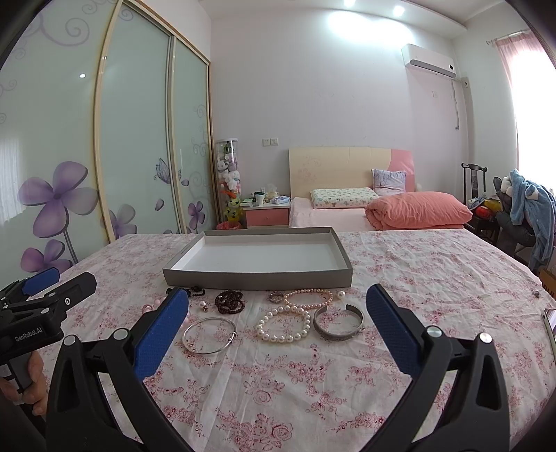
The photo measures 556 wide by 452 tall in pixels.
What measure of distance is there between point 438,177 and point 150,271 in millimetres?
3058

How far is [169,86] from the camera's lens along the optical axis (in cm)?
132.2

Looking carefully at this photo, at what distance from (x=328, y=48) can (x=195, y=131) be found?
6.014 ft

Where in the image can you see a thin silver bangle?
[209,336]

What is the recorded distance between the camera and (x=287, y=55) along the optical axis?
6.314 ft

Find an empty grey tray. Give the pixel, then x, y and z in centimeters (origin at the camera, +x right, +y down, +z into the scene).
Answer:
[257, 278], at (-3.1, 8.2, 32.4)

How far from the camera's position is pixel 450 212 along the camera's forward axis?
1038 mm

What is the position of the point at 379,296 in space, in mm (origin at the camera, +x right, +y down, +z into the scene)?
(48, 34, 90)

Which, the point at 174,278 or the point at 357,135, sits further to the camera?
the point at 357,135

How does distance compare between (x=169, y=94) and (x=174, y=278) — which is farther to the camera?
(x=169, y=94)

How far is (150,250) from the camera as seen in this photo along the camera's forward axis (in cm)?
50.6

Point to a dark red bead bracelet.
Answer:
[230,301]

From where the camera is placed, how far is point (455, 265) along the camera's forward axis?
0.325m

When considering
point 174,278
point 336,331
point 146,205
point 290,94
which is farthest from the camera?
point 290,94

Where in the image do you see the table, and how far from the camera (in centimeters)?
(434, 278), 30.1 centimeters

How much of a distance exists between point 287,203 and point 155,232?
1296mm

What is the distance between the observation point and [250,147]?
2.304m

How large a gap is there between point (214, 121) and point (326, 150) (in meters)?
1.325

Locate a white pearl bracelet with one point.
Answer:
(283, 325)

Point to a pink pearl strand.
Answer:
(309, 298)

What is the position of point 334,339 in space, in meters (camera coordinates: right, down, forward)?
(0.067, 0.133, 0.220)

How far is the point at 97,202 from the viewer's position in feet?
2.565

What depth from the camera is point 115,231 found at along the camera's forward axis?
3.114 feet
